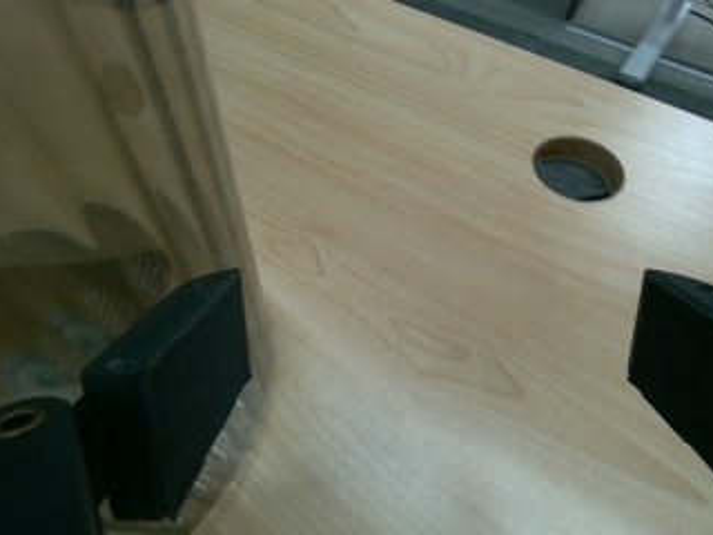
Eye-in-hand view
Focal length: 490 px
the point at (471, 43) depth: 13 inches.
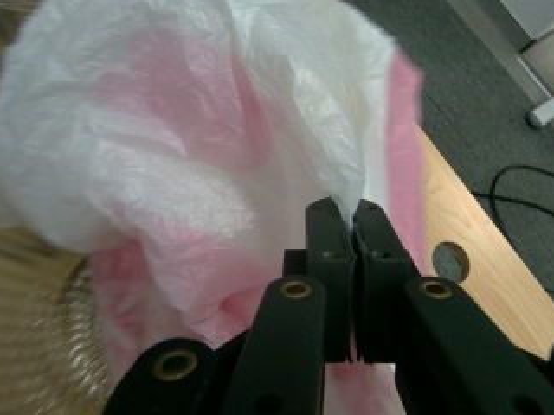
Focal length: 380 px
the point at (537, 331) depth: 16 inches.
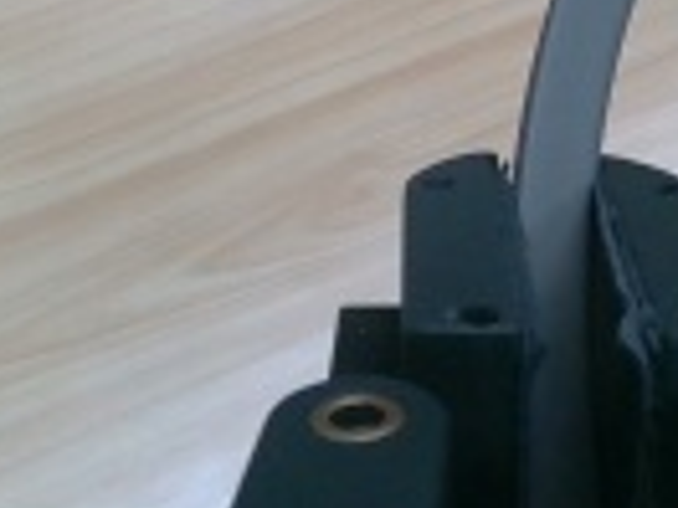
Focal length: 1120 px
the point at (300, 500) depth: 3 inches.
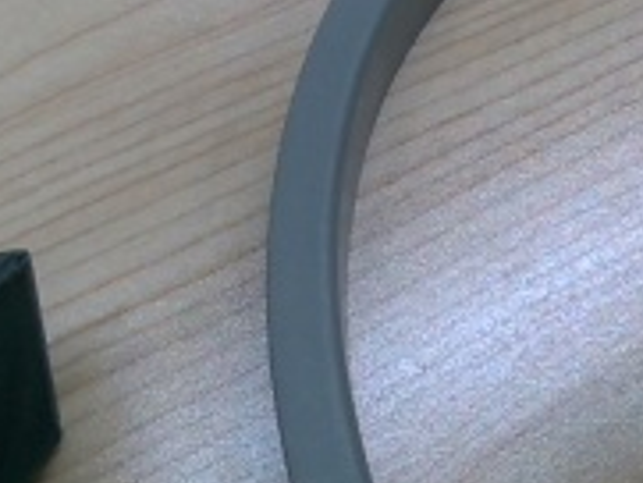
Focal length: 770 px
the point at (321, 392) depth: 3 inches.
